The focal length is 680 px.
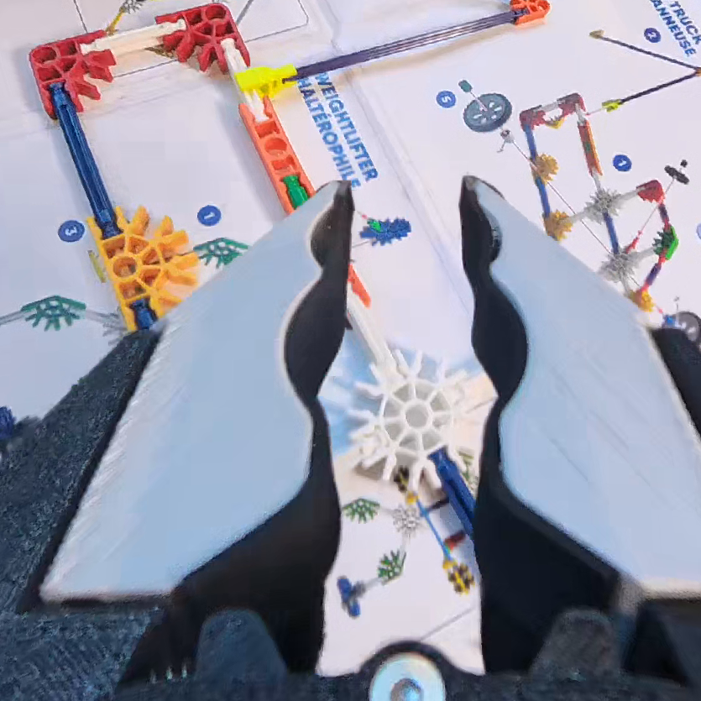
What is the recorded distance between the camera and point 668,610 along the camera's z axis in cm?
6.3

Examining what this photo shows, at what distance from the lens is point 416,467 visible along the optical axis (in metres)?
0.187

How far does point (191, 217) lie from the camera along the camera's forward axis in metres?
0.206

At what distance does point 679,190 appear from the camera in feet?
0.717

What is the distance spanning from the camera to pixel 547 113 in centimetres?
22.3

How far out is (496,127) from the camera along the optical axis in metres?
0.220

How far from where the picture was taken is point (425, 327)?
0.202 metres

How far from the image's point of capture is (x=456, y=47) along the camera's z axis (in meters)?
0.228

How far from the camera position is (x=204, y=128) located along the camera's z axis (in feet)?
0.699
